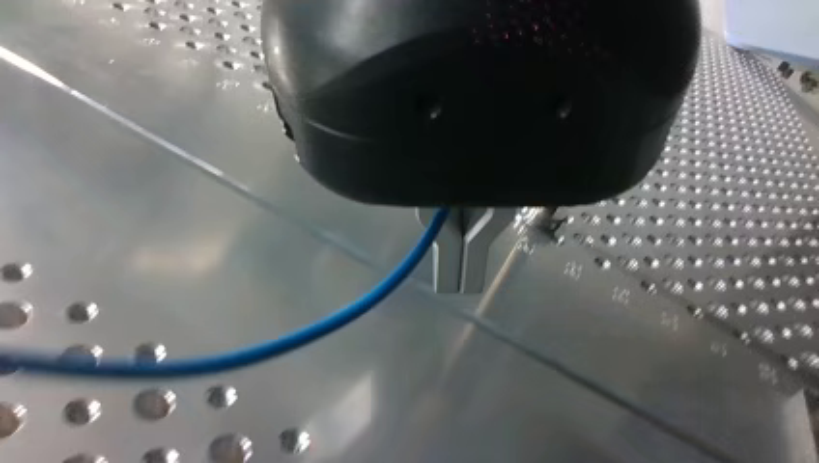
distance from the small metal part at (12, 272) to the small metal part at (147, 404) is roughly 0.050 m
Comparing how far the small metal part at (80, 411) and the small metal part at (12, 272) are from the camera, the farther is the small metal part at (12, 272).
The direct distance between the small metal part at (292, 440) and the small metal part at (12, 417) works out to 0.056 m.
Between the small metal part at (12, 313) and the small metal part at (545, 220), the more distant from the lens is the small metal part at (545, 220).
